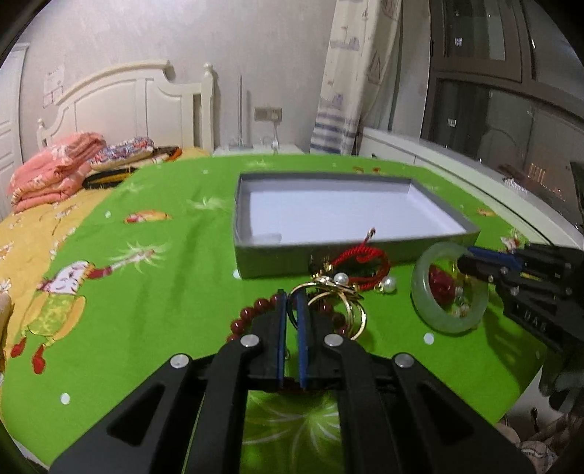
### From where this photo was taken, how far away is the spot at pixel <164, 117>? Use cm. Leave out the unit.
111.7

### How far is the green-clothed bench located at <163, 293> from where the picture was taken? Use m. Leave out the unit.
0.159

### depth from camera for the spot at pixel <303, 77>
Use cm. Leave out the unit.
120.4

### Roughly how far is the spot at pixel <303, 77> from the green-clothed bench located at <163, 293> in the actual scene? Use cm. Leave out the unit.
151.1

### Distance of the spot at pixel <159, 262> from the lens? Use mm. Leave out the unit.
188

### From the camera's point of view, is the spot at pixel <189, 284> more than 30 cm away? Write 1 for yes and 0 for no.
0

